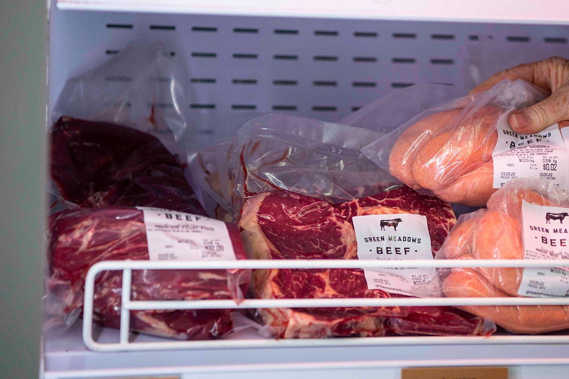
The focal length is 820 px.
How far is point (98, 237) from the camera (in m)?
0.57
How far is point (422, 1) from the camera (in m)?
0.55
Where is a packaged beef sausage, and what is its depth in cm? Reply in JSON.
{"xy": [493, 150], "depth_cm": 65.0}
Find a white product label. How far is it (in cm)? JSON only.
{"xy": [554, 157], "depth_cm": 64.3}
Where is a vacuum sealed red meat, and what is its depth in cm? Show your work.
Pixel: (351, 241)
Edge pixels: (245, 238), (492, 326)
Span in the image = sqrt((492 - 245)**2 + (326 - 238)**2) = 262 px
True span ~ 19.9 cm
Depth = focal length * true span / span in the image = 820 * 19.9 / 262 = 62.3 cm
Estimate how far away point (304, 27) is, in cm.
78.6
